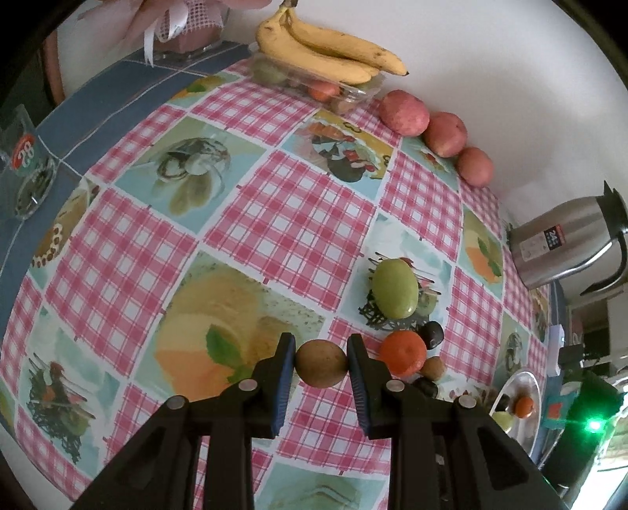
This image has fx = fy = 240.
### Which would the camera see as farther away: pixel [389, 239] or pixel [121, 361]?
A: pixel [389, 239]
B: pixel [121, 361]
A

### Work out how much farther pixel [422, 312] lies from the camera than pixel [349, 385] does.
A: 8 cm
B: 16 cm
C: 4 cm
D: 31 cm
C

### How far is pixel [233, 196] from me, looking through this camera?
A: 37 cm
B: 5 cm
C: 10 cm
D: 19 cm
D

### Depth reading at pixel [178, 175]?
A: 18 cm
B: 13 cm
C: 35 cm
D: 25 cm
A

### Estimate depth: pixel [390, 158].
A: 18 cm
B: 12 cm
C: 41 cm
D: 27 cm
D

